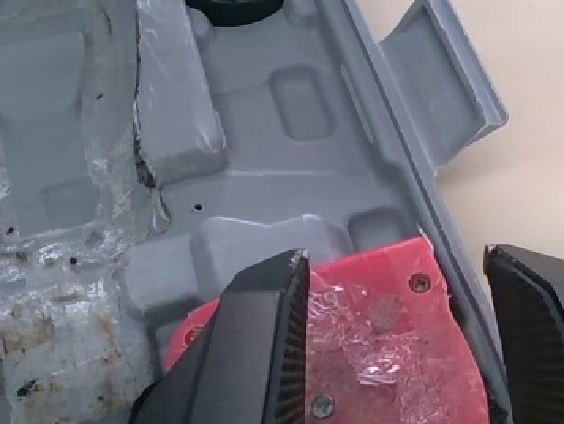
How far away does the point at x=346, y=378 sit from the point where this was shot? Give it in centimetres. 11.4 cm
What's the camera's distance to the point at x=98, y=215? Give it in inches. 6.1 in
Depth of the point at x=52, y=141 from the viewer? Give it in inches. 6.5 in
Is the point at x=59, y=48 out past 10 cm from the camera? yes
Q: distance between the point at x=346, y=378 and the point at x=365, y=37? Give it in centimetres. 9.2 cm
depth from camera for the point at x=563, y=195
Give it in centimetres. 16.0 cm
